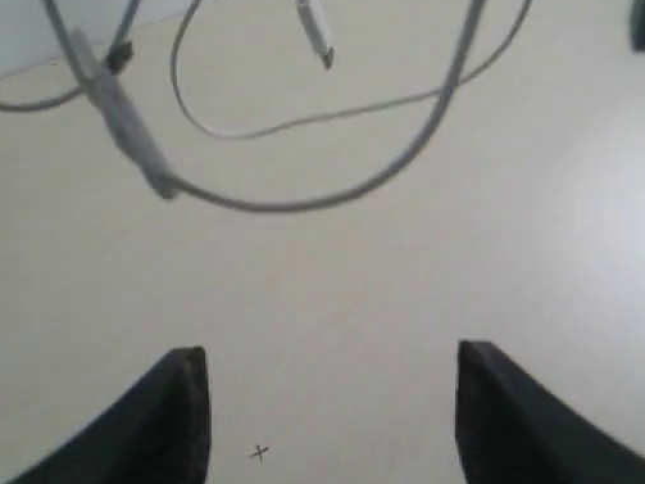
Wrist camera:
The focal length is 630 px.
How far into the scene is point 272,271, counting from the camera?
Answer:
Depth: 43.9 centimeters.
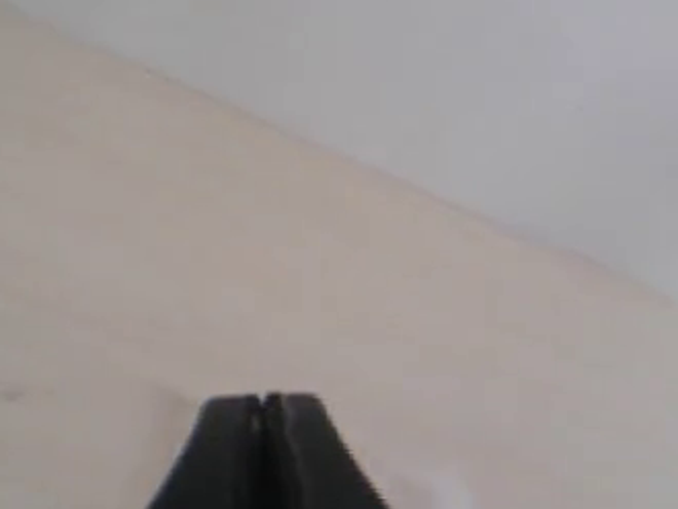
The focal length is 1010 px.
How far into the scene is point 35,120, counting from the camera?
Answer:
Depth: 56.1 centimeters.
